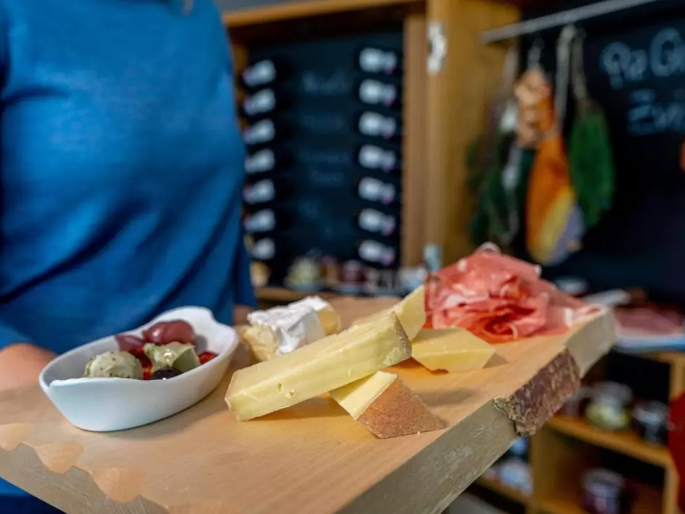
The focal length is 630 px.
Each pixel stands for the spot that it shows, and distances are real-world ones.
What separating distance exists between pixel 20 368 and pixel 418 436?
0.29 meters

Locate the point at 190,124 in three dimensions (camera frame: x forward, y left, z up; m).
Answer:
(0.63, 0.15, 0.13)

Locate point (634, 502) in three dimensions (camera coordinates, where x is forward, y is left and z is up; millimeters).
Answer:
(1247, -581, -490)

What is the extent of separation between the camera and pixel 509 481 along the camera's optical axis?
53.6 inches

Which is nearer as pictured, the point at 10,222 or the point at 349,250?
the point at 10,222

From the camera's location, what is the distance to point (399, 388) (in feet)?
1.17

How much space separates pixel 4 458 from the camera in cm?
38

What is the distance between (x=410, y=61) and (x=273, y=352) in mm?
1171

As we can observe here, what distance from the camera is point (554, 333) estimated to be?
0.55 meters

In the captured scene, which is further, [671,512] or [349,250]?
[349,250]

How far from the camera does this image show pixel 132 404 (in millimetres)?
367

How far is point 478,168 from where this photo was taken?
140 cm

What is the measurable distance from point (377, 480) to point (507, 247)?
3.99 feet

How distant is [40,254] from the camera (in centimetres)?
55

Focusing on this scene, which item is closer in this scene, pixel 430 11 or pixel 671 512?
pixel 671 512

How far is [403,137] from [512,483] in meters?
0.82

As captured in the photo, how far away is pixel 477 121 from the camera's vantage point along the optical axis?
56.5 inches

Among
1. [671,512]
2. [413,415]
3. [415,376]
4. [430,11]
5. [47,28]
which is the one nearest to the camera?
[413,415]

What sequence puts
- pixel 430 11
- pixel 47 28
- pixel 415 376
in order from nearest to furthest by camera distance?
1. pixel 415 376
2. pixel 47 28
3. pixel 430 11

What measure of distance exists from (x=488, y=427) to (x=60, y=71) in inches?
17.5

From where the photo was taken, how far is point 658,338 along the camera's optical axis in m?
1.09

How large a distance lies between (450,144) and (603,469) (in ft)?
2.53

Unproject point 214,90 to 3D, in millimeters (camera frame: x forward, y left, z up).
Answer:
(683, 139, 180)
